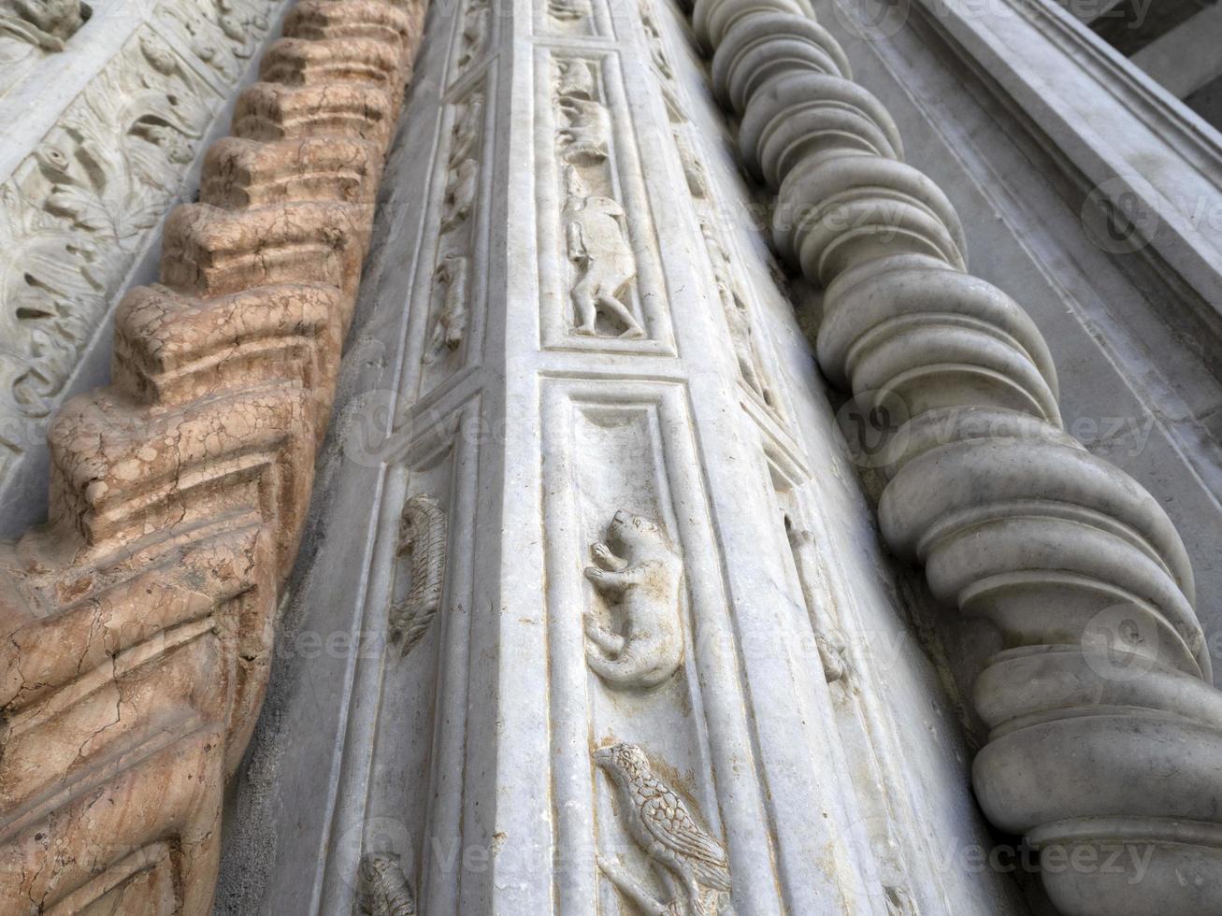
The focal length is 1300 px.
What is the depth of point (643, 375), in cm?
113.2
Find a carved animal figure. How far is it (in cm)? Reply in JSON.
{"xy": [637, 606], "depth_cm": 96.0}
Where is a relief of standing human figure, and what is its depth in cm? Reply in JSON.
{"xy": [597, 258], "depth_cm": 125.0}
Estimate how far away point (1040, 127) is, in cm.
165.5
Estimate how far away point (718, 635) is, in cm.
95.5
